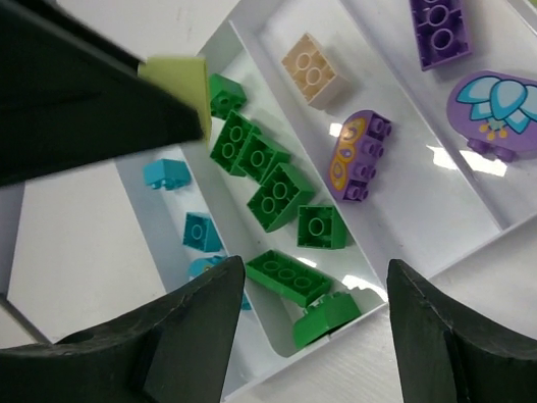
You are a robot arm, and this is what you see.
Prompt: If this photo were rotated 90 degrees counterclockwise, would the purple brick at x=436, y=5 be above or below the green brick at x=301, y=284?
1: below 2: above
Response: 2

Prompt: If the image were flipped so that up becomes down, which side of the purple brick at x=436, y=5 would the green brick at x=301, y=284 be on, left or right?
1: right 2: left
Response: 2

